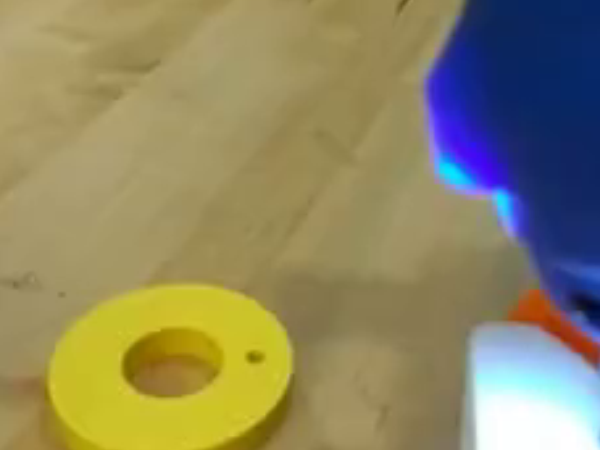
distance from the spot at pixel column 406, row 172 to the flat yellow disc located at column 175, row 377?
They're about 179 mm apart.
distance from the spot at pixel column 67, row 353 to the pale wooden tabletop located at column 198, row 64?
They're about 262 mm apart.
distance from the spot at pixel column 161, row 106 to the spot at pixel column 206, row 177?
They're about 77 mm apart.
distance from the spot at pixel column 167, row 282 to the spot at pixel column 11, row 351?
They're about 69 mm apart.
